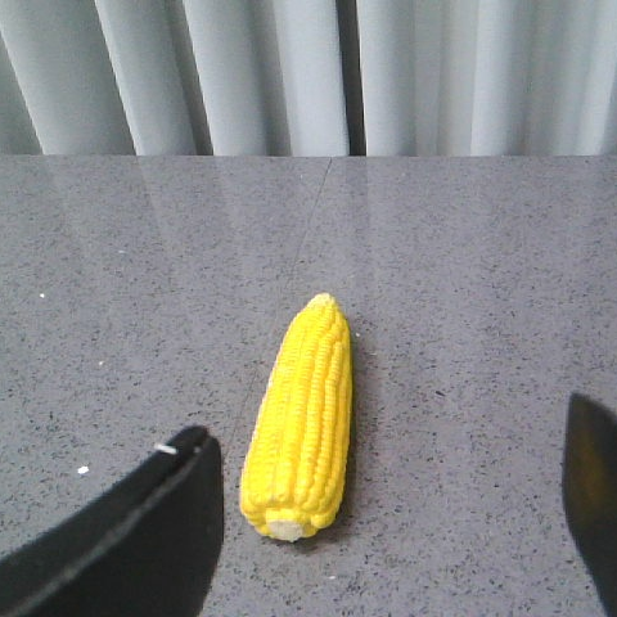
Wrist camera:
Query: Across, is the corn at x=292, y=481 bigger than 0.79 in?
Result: Yes.
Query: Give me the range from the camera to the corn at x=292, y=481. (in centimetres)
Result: 30.0 cm.
